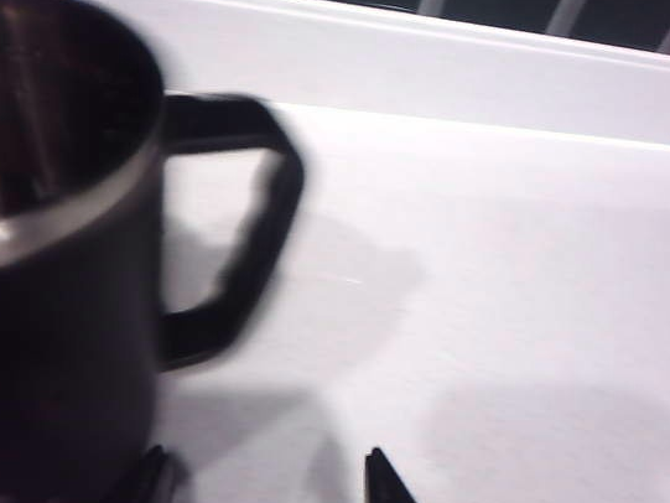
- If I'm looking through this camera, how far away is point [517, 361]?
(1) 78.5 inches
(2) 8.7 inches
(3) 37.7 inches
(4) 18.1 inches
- (2) 8.7 inches
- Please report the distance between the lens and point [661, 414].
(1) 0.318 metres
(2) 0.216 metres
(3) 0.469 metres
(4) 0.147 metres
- (2) 0.216 metres
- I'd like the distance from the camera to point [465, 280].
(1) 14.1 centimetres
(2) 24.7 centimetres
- (2) 24.7 centimetres
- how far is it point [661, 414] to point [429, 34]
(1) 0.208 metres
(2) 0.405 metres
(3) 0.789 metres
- (1) 0.208 metres
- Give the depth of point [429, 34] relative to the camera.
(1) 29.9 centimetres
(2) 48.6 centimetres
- (1) 29.9 centimetres
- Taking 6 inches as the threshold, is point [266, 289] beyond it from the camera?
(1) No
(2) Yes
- (2) Yes
